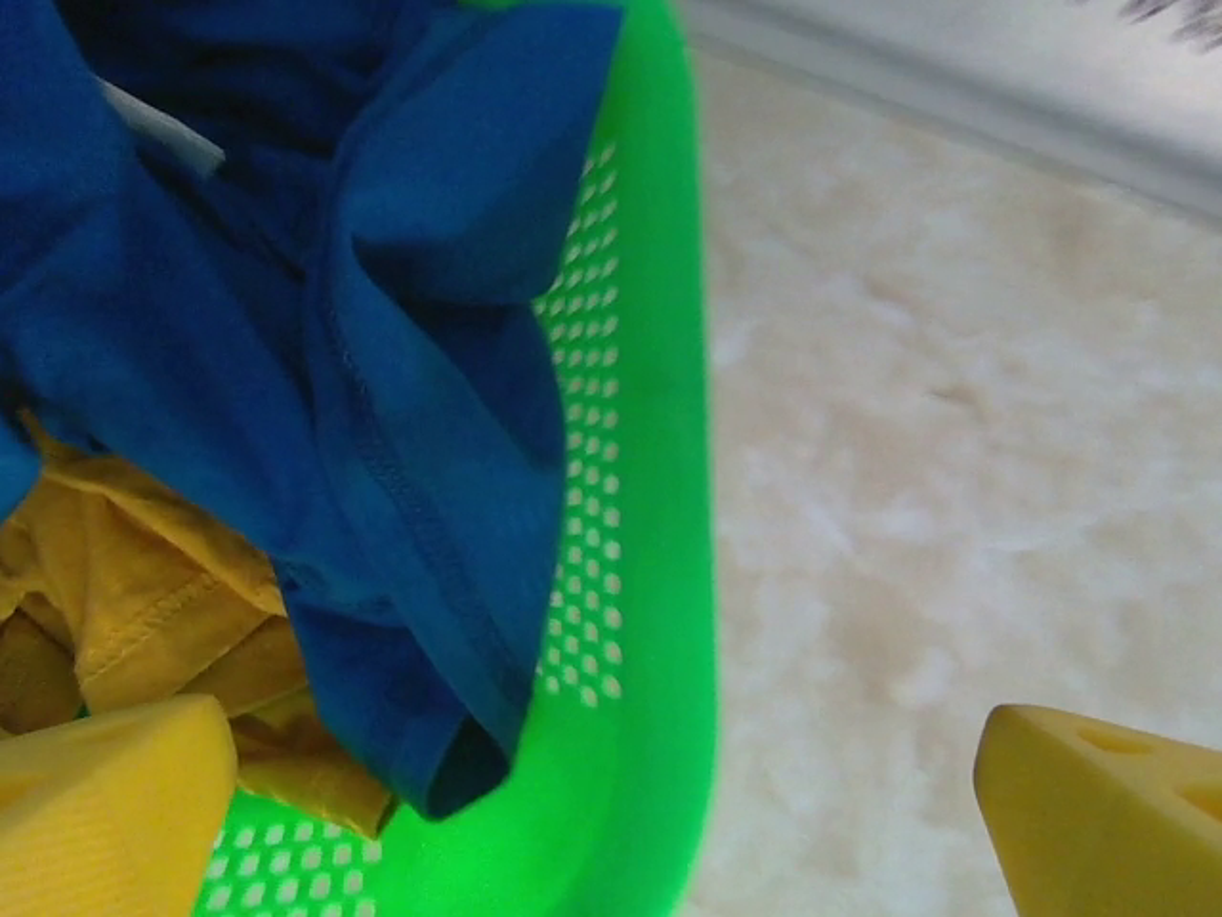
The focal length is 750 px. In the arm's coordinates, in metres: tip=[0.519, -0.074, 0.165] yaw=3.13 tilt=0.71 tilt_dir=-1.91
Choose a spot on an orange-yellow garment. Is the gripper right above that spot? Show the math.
Orange-yellow garment: pixel (134, 612)
Where the gripper would land: (503, 683)
Error right in the image ≈ -0.087 m
Error up in the image ≈ 0.015 m
Image right, in the arm's axes = (cos(yaw), sin(yaw)) = (cos(3.13), sin(3.13)) = (-1.000, 0.012)
Image up, in the arm's axes = (-sin(yaw), cos(yaw)) = (-0.012, -1.000)
Move = error right · image right + error up · image up = -0.087 · (-1.000, 0.012) + 0.015 · (-0.012, -1.000) = (0.087, -0.016) m
Goal = tip + move = (0.519, -0.074) + (0.087, -0.016) = (0.606, -0.090) m
Length of the move = √(0.087² + (-0.016)²) = 0.088 m
Lined up (within 0.02 m)? 0.088 ≥ 0.02, so no
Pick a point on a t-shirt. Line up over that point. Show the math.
T-shirt: pixel (289, 363)
Where the gripper would land: (503, 683)
Error right in the image ≈ -0.052 m
Error up in the image ≈ 0.068 m
Image right, in the arm's axes = (cos(yaw), sin(yaw)) = (cos(3.13), sin(3.13)) = (-1.000, 0.012)
Image up, in the arm's axes = (-sin(yaw), cos(yaw)) = (-0.012, -1.000)
Move = error right · image right + error up · image up = -0.052 · (-1.000, 0.012) + 0.068 · (-0.012, -1.000) = (0.051, -0.069) m
Goal = tip + move = (0.519, -0.074) + (0.051, -0.069) = (0.570, -0.143) m
Length of the move = √(0.051² + (-0.069)²) = 0.086 m
Already lined up (within 0.02 m)? 0.086 ≥ 0.02, so no
